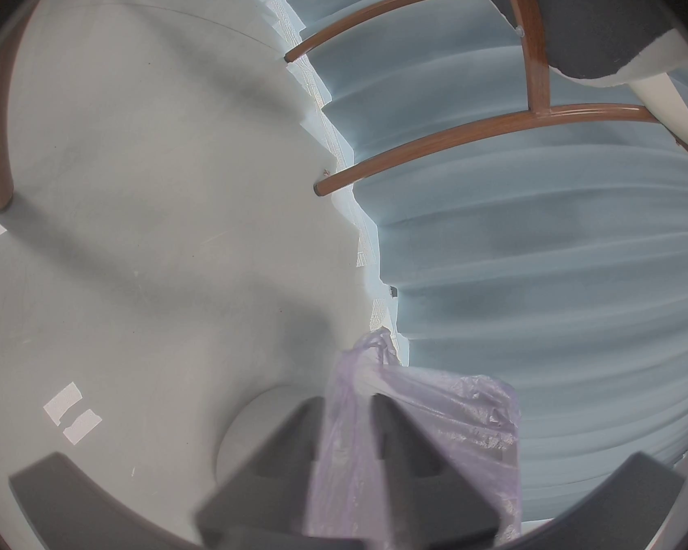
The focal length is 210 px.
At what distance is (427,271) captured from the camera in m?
0.465

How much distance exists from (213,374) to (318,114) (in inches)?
21.20

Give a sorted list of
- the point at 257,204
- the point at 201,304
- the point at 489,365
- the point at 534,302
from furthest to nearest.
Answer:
1. the point at 489,365
2. the point at 534,302
3. the point at 257,204
4. the point at 201,304

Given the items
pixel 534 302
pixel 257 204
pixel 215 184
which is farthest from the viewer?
pixel 534 302

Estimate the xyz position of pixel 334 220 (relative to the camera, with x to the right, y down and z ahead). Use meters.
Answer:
(-0.019, -0.111, 0.420)

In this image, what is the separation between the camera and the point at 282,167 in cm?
30.4

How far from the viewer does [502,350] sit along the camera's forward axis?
500 millimetres

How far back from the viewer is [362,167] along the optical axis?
1.076 feet

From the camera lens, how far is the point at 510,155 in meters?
0.304

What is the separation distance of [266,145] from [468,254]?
436mm

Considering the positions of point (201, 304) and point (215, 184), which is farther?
point (215, 184)

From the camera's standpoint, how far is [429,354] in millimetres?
613

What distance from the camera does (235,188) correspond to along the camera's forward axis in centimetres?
22.7

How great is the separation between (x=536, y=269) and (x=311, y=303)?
524mm

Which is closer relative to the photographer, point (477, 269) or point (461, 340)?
point (477, 269)

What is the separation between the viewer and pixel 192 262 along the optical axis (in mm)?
175

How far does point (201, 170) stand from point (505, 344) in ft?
2.504

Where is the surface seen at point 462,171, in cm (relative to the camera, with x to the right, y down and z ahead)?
(23.5, -21.0, 36.5)

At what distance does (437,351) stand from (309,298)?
49.1 cm

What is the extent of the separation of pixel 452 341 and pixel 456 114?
0.605 m

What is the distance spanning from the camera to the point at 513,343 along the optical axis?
486 mm

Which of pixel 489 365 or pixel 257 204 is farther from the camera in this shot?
pixel 489 365

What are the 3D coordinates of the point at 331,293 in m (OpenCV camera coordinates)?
(-0.022, 0.032, 0.375)
